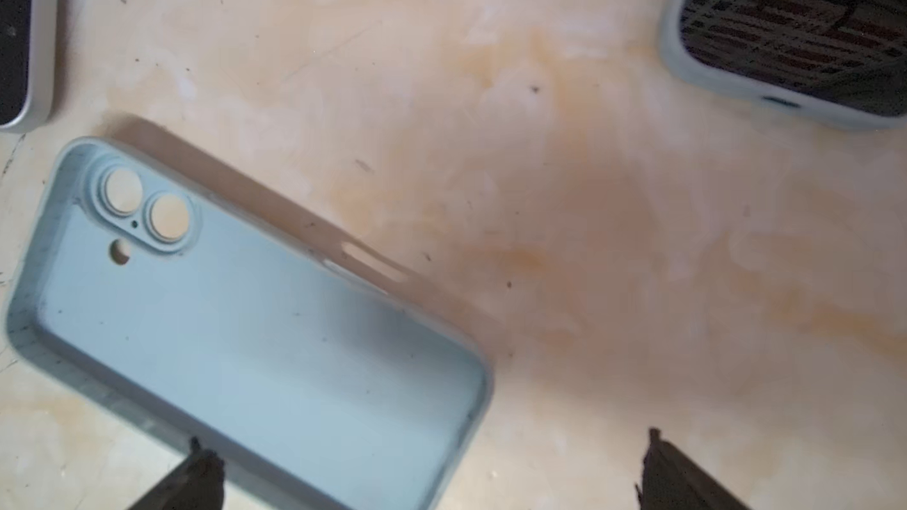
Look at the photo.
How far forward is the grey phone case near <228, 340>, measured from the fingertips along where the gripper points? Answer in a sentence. The grey phone case near <228, 340> lies ahead of the gripper tips, along the gripper axis, by 2.0 in.
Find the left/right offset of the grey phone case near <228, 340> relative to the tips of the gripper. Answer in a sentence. Measured sideways from the fingers, the position of the grey phone case near <228, 340> is 2.6 in left.
